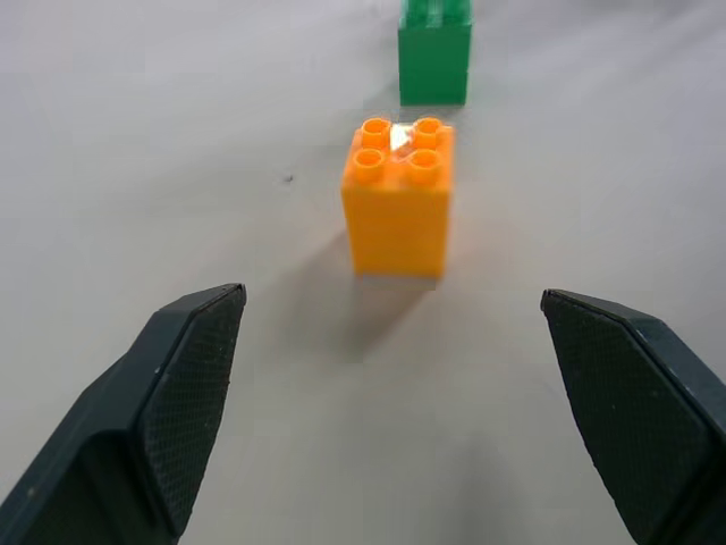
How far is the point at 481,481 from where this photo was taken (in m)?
0.101

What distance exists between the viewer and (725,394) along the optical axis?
0.200ft

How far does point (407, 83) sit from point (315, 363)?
0.515 feet

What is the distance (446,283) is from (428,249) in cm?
1.6

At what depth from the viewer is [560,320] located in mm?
94

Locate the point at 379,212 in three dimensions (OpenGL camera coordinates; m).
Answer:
(0.005, 0.019, -0.142)

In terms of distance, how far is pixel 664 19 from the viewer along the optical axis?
258 mm

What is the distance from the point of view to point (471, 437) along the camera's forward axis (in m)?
0.110

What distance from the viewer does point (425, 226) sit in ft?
0.467

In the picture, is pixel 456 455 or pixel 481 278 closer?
pixel 456 455

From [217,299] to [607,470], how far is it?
76mm

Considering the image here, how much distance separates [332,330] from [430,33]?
149 millimetres

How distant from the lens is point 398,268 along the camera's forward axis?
0.521 ft

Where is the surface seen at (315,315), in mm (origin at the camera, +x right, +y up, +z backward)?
(-16, -14, -156)

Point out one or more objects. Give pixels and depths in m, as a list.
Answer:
- green cube (435,44): 0.210 m

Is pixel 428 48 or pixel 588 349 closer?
pixel 588 349

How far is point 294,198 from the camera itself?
19.9 centimetres
